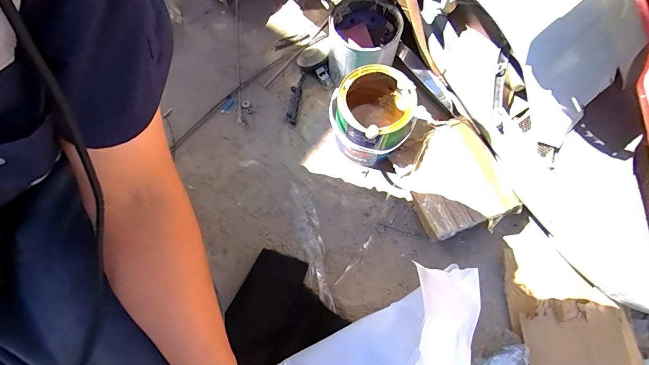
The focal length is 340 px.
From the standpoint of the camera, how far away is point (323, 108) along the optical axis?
31.73 inches

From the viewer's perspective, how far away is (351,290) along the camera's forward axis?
25.68 inches

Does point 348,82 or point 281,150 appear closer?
point 348,82

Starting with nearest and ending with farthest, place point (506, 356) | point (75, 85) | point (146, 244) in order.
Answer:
point (75, 85) → point (146, 244) → point (506, 356)

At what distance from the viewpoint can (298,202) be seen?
28.19 inches

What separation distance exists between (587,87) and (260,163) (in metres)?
0.717

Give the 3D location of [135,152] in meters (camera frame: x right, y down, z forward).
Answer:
(-0.161, -0.026, 0.287)

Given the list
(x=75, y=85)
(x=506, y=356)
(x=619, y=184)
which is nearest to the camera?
(x=75, y=85)

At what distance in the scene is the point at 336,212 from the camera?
2.359 ft

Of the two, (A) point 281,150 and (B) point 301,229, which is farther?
(A) point 281,150

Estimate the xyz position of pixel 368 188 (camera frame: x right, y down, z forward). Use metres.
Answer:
(0.096, 0.012, 0.734)

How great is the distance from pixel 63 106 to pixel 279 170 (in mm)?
550

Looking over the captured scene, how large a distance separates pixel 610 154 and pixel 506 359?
47.1 centimetres

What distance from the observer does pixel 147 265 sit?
320 millimetres

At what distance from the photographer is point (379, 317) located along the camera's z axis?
22.69 inches

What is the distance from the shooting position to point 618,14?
24.03 inches

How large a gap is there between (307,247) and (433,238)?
0.804ft

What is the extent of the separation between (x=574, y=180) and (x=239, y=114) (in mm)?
731

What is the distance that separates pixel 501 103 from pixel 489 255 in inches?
12.81

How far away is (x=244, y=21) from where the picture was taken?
2.898 feet

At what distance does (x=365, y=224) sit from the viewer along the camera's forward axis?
0.704m

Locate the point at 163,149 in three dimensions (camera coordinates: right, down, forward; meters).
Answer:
(-0.147, -0.030, 0.308)
